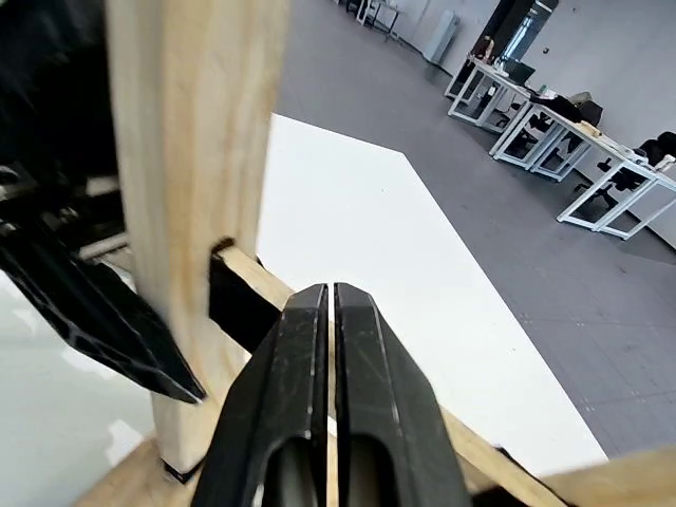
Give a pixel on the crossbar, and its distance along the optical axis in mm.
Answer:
(262,279), 95 mm

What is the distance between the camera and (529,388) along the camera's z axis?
1.056 feet

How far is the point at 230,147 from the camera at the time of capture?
8.4 centimetres

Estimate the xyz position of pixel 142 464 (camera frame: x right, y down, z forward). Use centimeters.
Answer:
(-9.9, 9.8, 16.5)

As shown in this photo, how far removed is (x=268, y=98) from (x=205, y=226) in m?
0.039

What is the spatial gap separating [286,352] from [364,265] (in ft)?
0.995

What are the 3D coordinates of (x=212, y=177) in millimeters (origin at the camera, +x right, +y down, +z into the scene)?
(-32, -25, 84)

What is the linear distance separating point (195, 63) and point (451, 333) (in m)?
0.330

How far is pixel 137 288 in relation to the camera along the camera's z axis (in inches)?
3.92

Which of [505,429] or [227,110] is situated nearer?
[227,110]

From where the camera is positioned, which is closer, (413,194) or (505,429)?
(505,429)

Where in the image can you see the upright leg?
(195,158)

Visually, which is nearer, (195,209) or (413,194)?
(195,209)

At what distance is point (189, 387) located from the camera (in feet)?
0.333

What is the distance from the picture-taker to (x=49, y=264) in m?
0.099

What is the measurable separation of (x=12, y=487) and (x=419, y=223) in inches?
18.70

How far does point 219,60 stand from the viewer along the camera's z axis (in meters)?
0.070

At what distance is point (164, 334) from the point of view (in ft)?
0.327

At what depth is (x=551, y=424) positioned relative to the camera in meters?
0.299
